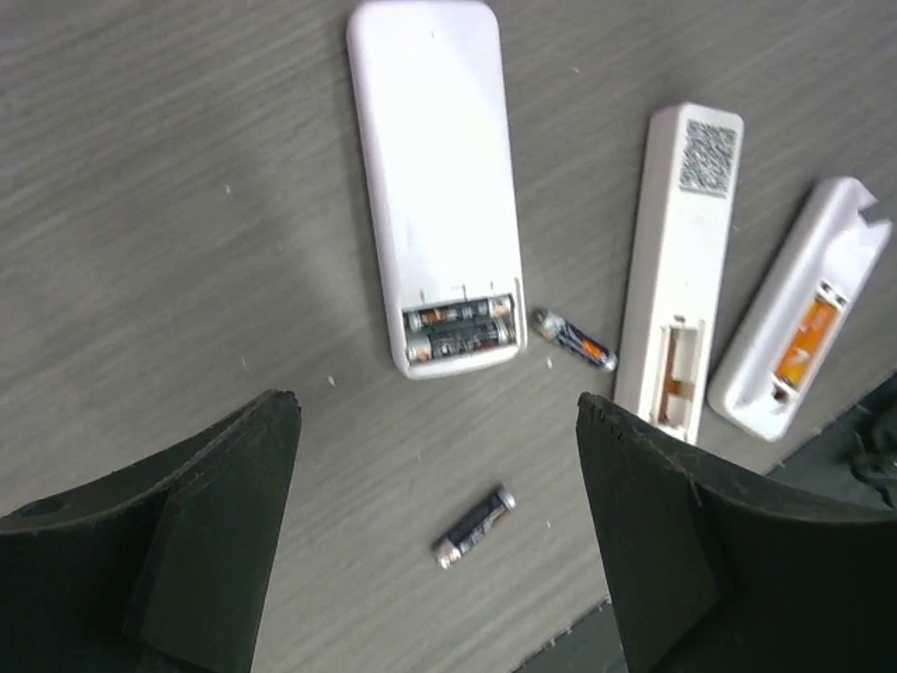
In standard pixel coordinates, does the QR code have a smaller x-coordinate than the dark battery at (494,307)?
(1) yes
(2) no
-> (2)
A cursor meant for the dark battery at (494,307) was placed on the QR code by mistake. Which direction, as seen in this photo, corrects it: left or right?
(1) left
(2) right
-> (1)
